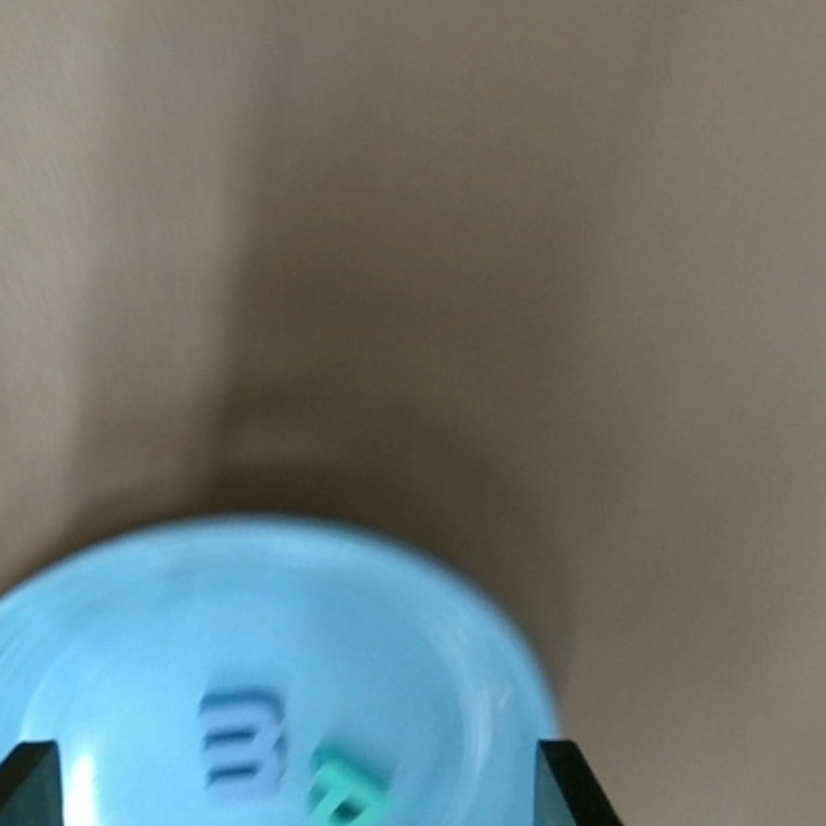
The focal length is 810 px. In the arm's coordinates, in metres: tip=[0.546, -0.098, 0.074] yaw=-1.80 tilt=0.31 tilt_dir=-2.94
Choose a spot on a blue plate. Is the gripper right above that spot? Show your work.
Blue plate: pixel (297, 719)
Going straight down, the gripper lands at: (281, 582)
Gap right in the picture ≈ 0.003 m
Gap up in the picture ≈ -0.051 m
Picture right, in the arm's axes = (cos(yaw), sin(yaw)) = (cos(-1.80), sin(-1.80)) = (-0.227, -0.974)
Picture up, in the arm's axes = (-sin(yaw), cos(yaw)) = (0.974, -0.227)
Move = gap right * picture right + gap up * picture up = 0.003 * (-0.227, -0.974) + (-0.051) * (0.974, -0.227) = (-0.050, 0.009) m
Goal = tip + move = (0.546, -0.098) + (-0.050, 0.009) = (0.496, -0.089) m
Distance to move = sqrt((-0.050)^2 + 0.009^2) = 0.051 m
Lined up (within 0.02 m)? 0.051 >= 0.02, so no
